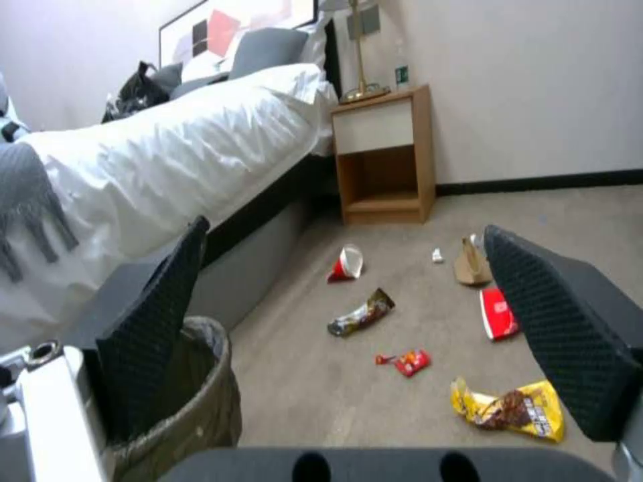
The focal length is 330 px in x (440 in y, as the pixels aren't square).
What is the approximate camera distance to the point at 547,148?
139.6 centimetres

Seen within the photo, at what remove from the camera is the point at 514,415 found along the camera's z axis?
580 mm

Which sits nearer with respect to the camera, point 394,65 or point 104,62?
point 394,65

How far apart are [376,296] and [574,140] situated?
3.499ft

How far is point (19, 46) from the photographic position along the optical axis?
3.086 metres

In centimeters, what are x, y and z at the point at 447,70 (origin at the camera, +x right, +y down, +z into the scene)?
(56.4, -57.5, 147.4)

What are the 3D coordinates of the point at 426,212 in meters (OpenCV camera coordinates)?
(0.462, -0.094, 1.464)

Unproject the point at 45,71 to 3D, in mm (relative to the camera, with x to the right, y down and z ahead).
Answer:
(-2561, -1170, 3004)

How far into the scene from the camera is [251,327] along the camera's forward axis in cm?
105.6

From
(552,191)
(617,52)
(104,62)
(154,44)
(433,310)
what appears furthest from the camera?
(104,62)

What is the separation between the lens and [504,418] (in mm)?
583

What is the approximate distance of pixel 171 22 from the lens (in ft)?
7.123

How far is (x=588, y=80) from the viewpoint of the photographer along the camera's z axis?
4.165ft

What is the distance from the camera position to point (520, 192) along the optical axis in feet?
4.829

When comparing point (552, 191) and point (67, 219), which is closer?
point (67, 219)

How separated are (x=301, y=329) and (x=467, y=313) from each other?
468 millimetres

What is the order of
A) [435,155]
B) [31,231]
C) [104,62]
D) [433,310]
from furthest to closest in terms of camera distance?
[104,62] > [435,155] > [433,310] > [31,231]

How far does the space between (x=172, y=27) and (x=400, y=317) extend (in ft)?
6.977

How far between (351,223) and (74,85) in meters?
2.823

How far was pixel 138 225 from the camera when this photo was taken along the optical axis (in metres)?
0.764

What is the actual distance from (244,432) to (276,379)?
13.8 cm

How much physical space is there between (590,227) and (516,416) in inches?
32.35

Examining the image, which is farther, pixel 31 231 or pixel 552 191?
pixel 552 191
